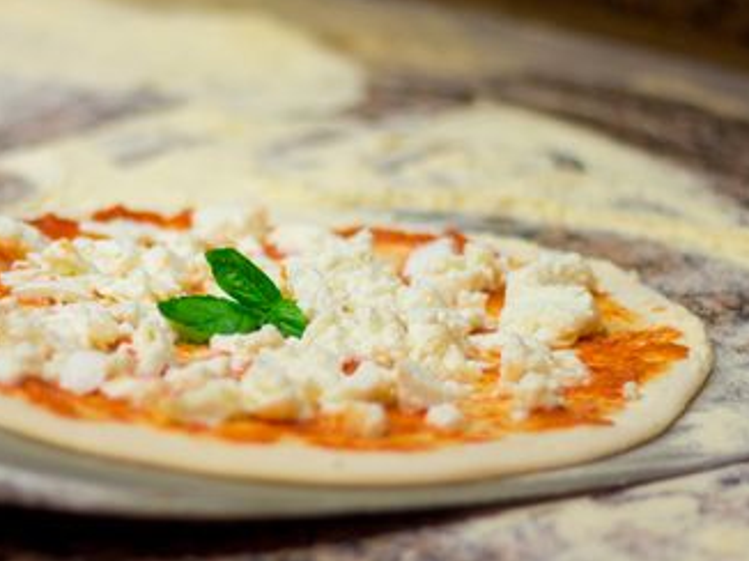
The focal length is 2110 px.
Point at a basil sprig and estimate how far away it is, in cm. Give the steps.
Position in the image: (235, 309)
Edge pixels: (159, 304), (295, 302)
Apparent size = sqrt((295 - 159)**2 + (304 - 302)**2) = 136 px
Actual size ~ 4.7 cm
Distance = focal length * actual size / apparent size = 2110 * 4.7 / 136 = 72.9 cm
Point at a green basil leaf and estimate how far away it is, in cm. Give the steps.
Position in the image: (207, 316)
Edge pixels: (159, 309), (260, 320)
Apparent size = sqrt((260 - 159)**2 + (320 - 309)**2) = 102 px
Actual size ~ 3.4 cm
Distance = focal length * actual size / apparent size = 2110 * 3.4 / 102 = 70.3 cm
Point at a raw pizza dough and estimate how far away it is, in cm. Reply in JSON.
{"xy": [279, 454], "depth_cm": 64.5}
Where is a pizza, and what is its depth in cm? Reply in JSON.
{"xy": [260, 339], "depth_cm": 70.6}
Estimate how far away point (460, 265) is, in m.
0.79
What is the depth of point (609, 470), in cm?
67.0
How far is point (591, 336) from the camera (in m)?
0.76
